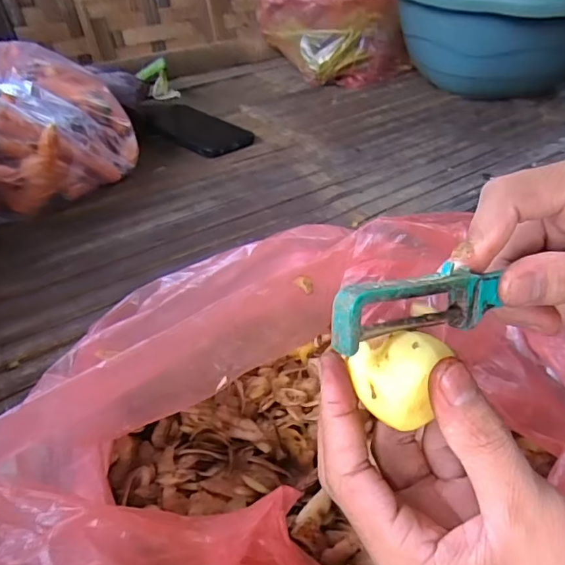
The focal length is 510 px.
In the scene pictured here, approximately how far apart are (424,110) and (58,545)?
0.740m

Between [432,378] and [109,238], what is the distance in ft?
1.454

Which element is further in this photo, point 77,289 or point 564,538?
point 77,289

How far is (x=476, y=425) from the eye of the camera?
157 millimetres

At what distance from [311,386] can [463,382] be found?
16.3 centimetres

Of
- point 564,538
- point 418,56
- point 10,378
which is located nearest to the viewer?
point 564,538

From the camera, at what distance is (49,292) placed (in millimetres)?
481

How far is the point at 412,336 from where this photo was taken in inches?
6.96

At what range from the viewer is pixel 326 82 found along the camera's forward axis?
2.744ft

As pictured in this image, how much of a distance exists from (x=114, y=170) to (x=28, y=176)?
9.2 cm

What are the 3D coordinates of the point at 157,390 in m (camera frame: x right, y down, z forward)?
(-0.046, 0.042, 0.198)

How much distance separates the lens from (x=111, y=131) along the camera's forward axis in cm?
60.9

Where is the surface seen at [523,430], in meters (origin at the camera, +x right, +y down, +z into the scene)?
(0.142, 0.087, 0.274)

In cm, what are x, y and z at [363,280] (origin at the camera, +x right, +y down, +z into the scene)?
(5.0, 0.0, 29.6)

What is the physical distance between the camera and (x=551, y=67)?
2.328 ft

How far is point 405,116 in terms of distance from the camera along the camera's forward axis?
2.428 feet

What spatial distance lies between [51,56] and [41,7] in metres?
0.190

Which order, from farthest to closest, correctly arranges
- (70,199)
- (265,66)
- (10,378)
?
(265,66) → (70,199) → (10,378)

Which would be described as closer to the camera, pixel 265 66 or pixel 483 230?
pixel 483 230

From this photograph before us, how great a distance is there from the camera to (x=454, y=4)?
0.658 metres

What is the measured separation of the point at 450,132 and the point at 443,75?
123 mm

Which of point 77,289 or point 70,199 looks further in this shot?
point 70,199

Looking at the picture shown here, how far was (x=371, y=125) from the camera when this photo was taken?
725mm
